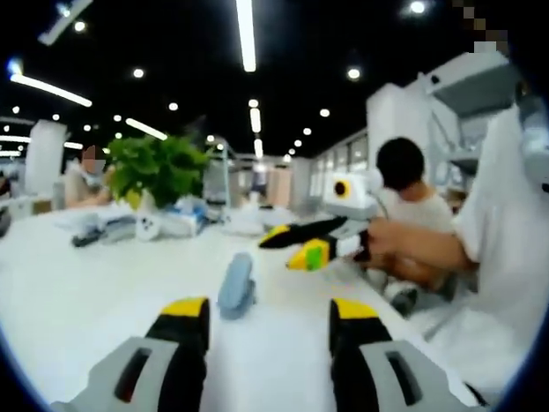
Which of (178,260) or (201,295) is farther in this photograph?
(178,260)

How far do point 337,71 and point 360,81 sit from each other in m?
0.447

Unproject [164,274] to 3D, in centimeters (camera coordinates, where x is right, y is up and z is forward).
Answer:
(-15.6, -9.5, 22.1)

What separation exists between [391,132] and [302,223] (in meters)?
2.594

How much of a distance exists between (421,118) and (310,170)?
17.135 feet

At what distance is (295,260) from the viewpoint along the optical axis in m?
0.187

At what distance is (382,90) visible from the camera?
2088 mm

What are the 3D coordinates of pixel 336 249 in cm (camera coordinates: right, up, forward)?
(7.5, -5.2, 21.5)

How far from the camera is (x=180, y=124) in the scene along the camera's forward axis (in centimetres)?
450.6

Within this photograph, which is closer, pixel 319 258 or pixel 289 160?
pixel 319 258

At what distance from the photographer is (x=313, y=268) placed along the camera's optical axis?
190 mm

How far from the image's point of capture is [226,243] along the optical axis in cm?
41.1

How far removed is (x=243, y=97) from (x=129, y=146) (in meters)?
3.736

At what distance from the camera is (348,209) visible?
0.263 metres

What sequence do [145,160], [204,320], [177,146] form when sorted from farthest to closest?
[177,146] > [145,160] > [204,320]

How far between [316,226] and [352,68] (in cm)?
299.5

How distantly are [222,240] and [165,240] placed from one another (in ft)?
0.452

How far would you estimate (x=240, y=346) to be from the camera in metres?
0.121

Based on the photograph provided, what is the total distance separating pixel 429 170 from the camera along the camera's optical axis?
1.453 meters

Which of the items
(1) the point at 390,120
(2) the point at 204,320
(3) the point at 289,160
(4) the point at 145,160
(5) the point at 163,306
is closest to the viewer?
(2) the point at 204,320

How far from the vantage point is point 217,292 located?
0.668 feet

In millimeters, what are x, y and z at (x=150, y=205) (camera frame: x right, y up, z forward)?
(-318, 6, 407)

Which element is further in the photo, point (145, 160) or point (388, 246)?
point (145, 160)
